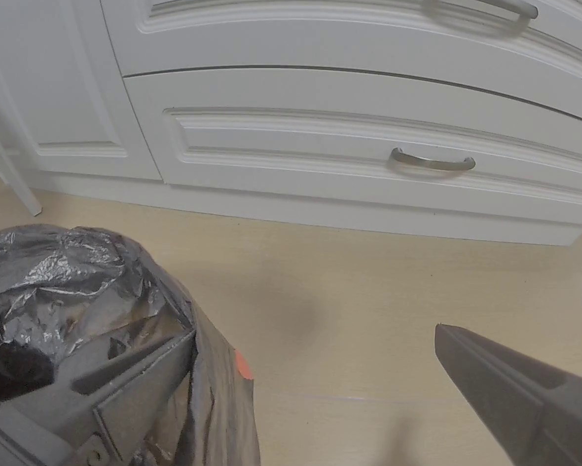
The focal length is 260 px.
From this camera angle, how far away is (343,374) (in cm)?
29.3

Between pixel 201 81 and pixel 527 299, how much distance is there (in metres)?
0.568

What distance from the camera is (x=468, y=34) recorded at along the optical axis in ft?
0.520

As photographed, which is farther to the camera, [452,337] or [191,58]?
[191,58]

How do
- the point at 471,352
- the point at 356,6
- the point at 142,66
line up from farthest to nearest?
the point at 142,66
the point at 356,6
the point at 471,352

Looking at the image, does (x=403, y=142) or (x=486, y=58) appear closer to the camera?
(x=486, y=58)

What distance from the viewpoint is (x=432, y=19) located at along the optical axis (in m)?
0.159

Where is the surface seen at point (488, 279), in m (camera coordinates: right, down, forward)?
(0.316, 0.083, 0.346)

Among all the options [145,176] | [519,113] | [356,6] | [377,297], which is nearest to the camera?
[356,6]

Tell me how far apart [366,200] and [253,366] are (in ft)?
0.881

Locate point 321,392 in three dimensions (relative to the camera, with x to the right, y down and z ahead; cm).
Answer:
(3.3, 19.1, 28.3)

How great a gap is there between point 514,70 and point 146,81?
0.417 m

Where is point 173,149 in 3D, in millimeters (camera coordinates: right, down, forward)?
(-171, -117, 341)

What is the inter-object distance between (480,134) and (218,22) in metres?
0.313

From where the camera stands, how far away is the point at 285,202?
1.301ft

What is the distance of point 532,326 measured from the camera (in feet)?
0.944

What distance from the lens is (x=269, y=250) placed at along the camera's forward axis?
41.1cm

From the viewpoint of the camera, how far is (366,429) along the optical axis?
0.250 m

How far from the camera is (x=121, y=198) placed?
0.479 metres

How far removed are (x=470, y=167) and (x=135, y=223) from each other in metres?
0.560

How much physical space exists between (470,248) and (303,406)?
361mm

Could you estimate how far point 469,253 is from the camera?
0.378 m

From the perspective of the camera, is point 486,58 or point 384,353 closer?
point 486,58
